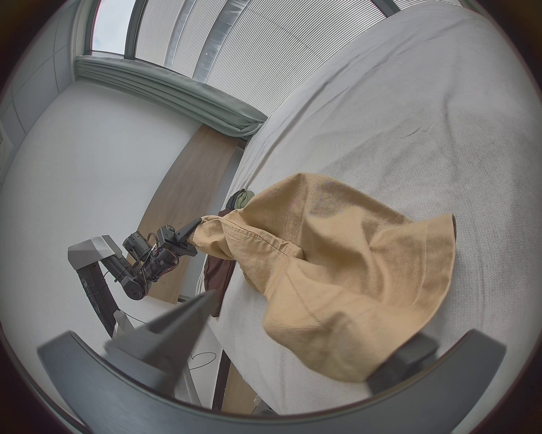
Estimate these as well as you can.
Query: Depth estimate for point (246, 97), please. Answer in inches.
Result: I'd estimate 40.3 inches.
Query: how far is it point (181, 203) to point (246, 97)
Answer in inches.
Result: That's roughly 40.0 inches.
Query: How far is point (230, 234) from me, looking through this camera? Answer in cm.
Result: Its depth is about 25.4 centimetres.
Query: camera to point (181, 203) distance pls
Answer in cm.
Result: Depth: 91.9 centimetres.
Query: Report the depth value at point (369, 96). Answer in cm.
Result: 22.8 centimetres.
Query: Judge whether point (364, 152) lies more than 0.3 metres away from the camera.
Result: no
